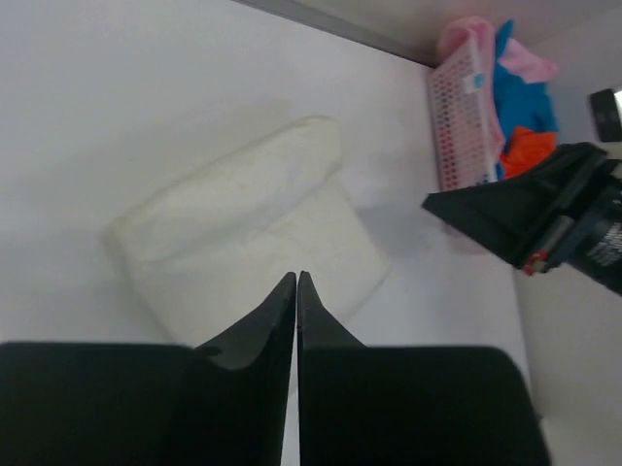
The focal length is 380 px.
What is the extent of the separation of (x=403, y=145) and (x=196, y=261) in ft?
1.23

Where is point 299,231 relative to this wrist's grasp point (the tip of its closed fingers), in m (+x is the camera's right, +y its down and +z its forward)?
(-0.006, -0.022, 0.254)

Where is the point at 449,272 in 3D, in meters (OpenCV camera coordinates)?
(0.224, 0.058, 0.616)

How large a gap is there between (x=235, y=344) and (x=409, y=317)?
0.49 meters

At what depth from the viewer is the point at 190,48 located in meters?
0.37

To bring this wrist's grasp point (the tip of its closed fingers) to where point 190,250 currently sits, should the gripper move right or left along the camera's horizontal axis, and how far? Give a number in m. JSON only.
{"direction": "left", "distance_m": 0.100}

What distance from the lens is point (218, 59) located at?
38.4 centimetres

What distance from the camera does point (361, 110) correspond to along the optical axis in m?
0.52

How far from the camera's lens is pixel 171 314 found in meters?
0.32

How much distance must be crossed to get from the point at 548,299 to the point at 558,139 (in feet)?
1.01

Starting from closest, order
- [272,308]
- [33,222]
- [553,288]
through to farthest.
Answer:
[272,308], [33,222], [553,288]

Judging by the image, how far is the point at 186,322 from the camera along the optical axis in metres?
0.33

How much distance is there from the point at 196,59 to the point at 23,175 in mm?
187

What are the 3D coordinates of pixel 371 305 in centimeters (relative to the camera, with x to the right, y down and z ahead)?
(7.7, 8.8, 48.6)

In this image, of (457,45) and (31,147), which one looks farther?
(457,45)

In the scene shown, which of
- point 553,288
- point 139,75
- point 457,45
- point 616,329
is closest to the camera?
point 139,75

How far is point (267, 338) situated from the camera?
84mm

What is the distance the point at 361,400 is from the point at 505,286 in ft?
2.66

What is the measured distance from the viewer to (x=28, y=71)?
10.92 inches

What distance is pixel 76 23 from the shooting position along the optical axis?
0.992 ft

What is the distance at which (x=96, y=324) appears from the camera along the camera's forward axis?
28.6 cm

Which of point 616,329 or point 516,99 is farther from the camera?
point 616,329

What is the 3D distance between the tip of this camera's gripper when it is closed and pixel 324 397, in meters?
0.12

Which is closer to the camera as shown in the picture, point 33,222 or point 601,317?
point 33,222

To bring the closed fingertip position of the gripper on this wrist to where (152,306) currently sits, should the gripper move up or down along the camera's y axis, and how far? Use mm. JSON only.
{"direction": "down", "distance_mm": 41}

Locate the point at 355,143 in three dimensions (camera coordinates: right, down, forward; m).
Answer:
(0.058, -0.124, 0.505)

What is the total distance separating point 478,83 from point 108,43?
464 millimetres
